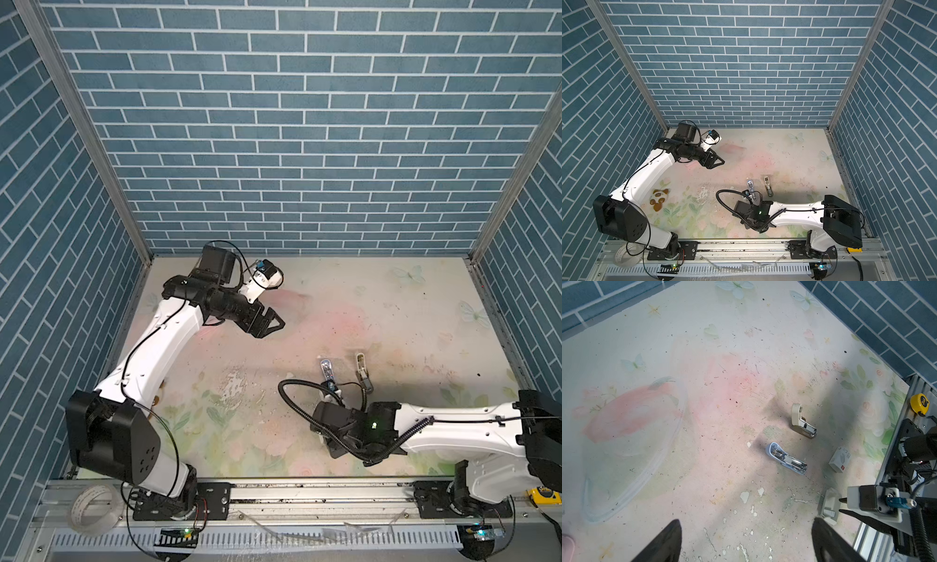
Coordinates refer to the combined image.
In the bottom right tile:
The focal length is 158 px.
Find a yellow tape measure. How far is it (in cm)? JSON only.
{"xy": [919, 403], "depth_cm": 49.2}
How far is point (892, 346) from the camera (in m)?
0.56
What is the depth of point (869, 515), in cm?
20.8
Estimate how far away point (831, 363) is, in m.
0.48
